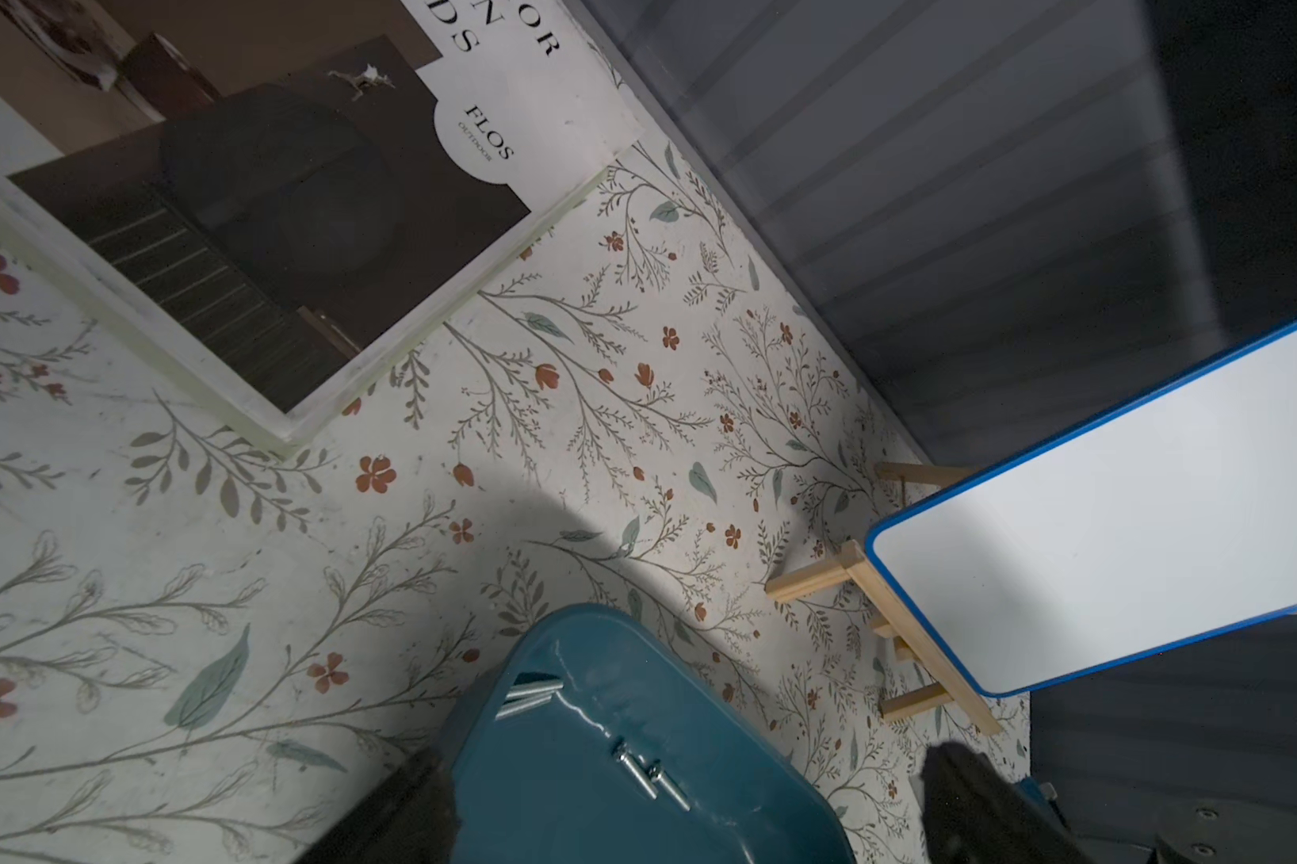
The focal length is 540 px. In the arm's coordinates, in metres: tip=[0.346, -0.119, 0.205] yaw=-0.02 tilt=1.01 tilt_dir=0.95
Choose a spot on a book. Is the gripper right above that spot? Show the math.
Book: pixel (269, 200)
Spot straight below the gripper: (387, 701)
Offset right in the picture ≈ -0.076 m
Offset up in the picture ≈ 0.167 m
Picture right, in the arm's axes = (cos(yaw), sin(yaw)) = (cos(-0.02), sin(-0.02)) = (1.000, -0.020)
Picture up, in the arm's axes = (-sin(yaw), cos(yaw)) = (0.020, 1.000)
Move = offset right × picture right + offset up × picture up = -0.076 × (1.000, -0.020) + 0.167 × (0.020, 1.000) = (-0.073, 0.169) m
New position = tip + move = (0.346, -0.119) + (-0.073, 0.169) = (0.273, 0.050) m
Distance to move = √((-0.073)² + 0.169²) = 0.184 m
Lined up (within 0.02 m)? 0.184 ≥ 0.02, so no
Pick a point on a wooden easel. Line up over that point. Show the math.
Wooden easel: pixel (898, 625)
Spot straight below the gripper: (387, 701)
Offset right in the picture ≈ 0.291 m
Offset up in the picture ≈ 0.033 m
Picture right, in the arm's axes = (cos(yaw), sin(yaw)) = (cos(-0.02), sin(-0.02)) = (1.000, -0.020)
Picture up, in the arm's axes = (-sin(yaw), cos(yaw)) = (0.020, 1.000)
Move = offset right × picture right + offset up × picture up = 0.291 × (1.000, -0.020) + 0.033 × (0.020, 1.000) = (0.292, 0.027) m
New position = tip + move = (0.346, -0.119) + (0.292, 0.027) = (0.638, -0.092) m
Distance to move = √(0.292² + 0.027²) = 0.293 m
Lined up before the move (within 0.02 m)? 0.293 ≥ 0.02, so no
